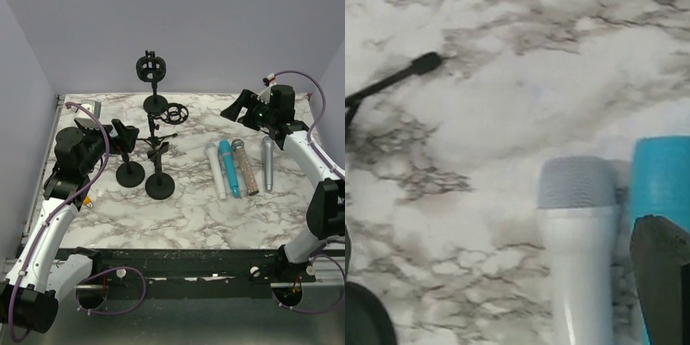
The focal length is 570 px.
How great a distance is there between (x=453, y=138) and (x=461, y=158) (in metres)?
0.017

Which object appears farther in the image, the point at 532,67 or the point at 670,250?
the point at 532,67

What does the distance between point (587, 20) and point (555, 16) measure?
0.024 m

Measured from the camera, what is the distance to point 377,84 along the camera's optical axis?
421 millimetres

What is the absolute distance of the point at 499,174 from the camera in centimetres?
39.1

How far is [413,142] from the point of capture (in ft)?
1.425

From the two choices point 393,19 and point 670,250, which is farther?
point 393,19

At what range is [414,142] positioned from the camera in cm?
43.3

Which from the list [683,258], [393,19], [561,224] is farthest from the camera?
[393,19]

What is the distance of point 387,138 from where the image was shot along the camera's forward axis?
448mm

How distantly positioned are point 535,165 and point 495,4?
0.399 ft

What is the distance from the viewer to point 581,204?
1.019 ft

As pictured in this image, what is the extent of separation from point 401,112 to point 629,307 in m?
0.227

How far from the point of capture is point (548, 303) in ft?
1.200

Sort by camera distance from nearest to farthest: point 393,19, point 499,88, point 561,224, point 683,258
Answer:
point 683,258
point 561,224
point 499,88
point 393,19

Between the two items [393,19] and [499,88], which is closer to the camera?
[499,88]

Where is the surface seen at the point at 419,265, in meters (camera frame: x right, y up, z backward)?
(-0.074, -0.069, -0.424)

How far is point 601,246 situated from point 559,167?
0.173 ft

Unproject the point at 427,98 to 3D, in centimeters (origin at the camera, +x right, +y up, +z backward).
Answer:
(-6.9, 5.7, -42.9)

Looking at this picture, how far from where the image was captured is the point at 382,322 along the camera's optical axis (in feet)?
1.419

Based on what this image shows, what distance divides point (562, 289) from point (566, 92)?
0.127 meters

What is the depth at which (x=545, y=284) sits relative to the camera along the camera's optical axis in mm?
368

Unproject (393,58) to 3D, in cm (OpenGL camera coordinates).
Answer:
(-10.0, 9.2, -45.1)
